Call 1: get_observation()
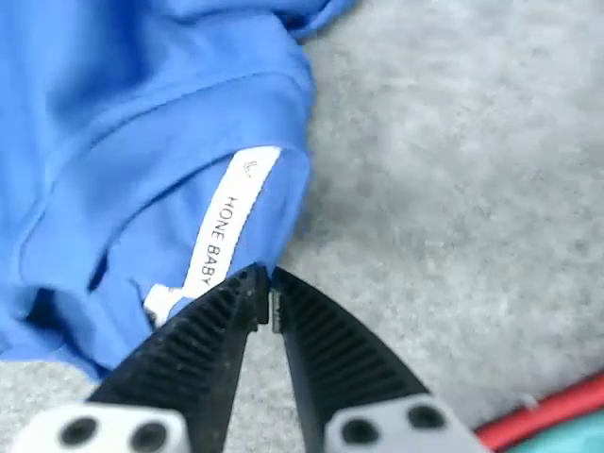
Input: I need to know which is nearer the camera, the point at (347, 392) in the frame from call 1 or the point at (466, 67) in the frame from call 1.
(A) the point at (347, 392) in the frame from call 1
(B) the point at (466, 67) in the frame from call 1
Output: A
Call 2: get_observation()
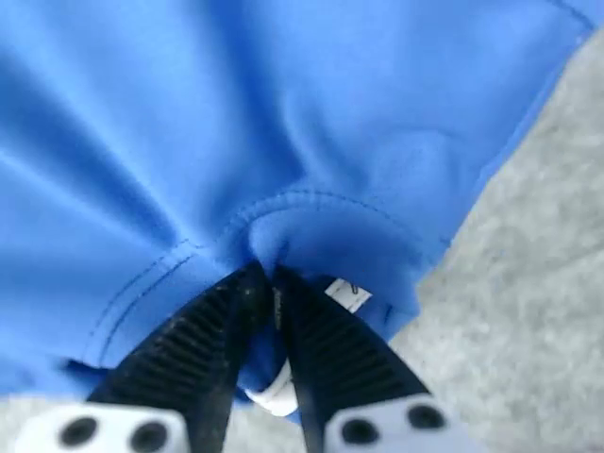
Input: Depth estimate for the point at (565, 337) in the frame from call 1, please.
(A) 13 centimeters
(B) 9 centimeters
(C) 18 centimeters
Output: C
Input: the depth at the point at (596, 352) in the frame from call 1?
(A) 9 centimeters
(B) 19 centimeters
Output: B
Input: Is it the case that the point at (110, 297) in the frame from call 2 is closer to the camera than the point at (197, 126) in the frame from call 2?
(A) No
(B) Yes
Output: A
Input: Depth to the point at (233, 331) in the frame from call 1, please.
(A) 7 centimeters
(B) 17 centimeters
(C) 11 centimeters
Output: C
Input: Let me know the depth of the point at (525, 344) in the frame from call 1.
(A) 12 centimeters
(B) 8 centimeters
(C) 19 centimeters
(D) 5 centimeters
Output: C
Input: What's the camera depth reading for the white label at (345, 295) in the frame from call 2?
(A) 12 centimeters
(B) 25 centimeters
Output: A
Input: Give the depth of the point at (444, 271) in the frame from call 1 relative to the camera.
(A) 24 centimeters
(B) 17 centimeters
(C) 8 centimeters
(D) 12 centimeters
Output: B
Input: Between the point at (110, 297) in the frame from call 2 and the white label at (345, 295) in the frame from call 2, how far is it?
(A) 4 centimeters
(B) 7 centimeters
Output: B
